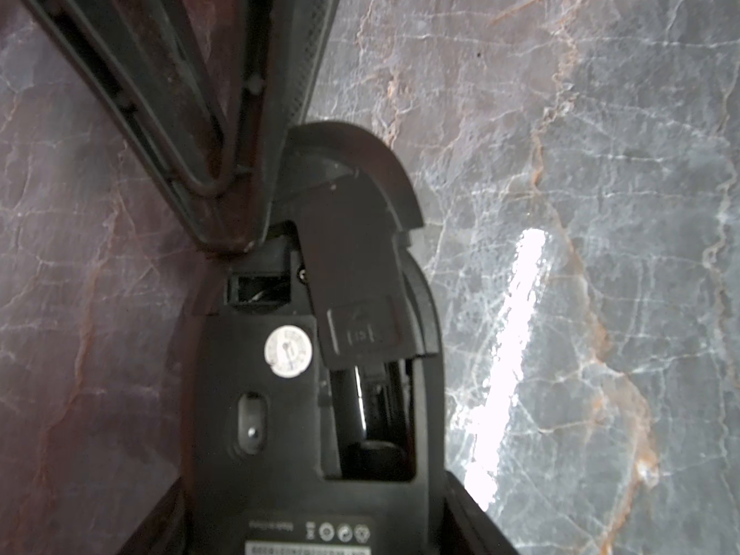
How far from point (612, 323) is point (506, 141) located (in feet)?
0.194

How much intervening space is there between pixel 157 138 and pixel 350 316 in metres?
0.049

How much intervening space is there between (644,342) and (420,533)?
0.085 meters

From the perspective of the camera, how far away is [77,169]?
0.109 meters

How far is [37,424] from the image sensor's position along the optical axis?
9.5 centimetres

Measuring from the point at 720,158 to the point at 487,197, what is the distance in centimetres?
7.1

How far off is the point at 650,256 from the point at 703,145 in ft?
0.126

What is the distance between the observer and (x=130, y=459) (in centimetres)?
9.6

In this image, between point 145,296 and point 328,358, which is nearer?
point 328,358

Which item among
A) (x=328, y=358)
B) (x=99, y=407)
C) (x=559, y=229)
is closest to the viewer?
(x=328, y=358)

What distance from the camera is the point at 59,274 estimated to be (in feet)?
0.337

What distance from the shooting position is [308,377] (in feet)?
0.247

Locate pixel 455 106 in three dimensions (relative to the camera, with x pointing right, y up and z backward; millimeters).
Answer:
(26, 51, -125)

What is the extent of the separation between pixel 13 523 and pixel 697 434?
191 mm

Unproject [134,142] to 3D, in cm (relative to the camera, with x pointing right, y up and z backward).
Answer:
(-4.4, 2.4, -6.3)

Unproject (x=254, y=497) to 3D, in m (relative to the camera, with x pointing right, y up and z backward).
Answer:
(-0.024, -0.042, -0.073)

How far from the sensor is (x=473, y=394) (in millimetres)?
110

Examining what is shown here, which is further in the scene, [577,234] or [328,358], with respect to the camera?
[577,234]

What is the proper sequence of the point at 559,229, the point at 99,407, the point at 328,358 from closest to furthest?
the point at 328,358, the point at 99,407, the point at 559,229

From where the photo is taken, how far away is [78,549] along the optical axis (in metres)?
0.091

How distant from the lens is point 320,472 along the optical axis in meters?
0.074

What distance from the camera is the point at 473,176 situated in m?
0.121

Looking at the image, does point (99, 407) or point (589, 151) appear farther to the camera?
point (589, 151)
